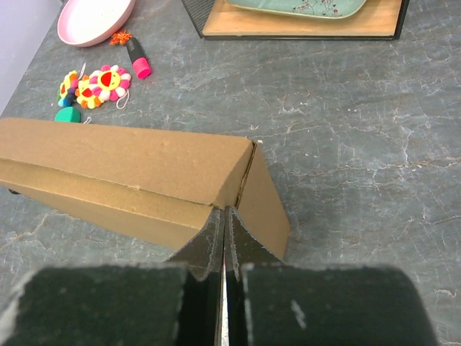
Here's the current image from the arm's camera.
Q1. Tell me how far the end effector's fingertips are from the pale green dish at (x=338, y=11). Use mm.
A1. Approximately 357 millimetres.

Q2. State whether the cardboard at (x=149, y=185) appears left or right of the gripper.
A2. Left.

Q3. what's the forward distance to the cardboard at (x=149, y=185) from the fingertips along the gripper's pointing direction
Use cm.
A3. Approximately 1.6 centimetres.

